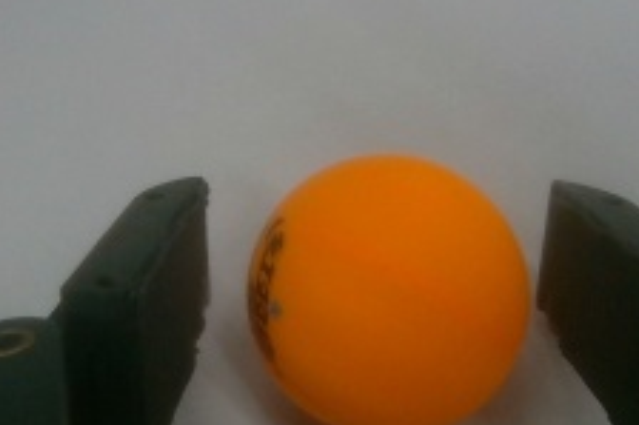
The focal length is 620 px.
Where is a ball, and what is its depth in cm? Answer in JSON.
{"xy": [389, 278], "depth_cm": 7.6}
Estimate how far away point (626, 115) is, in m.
0.132
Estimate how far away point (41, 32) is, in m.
0.151
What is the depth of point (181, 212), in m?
0.082
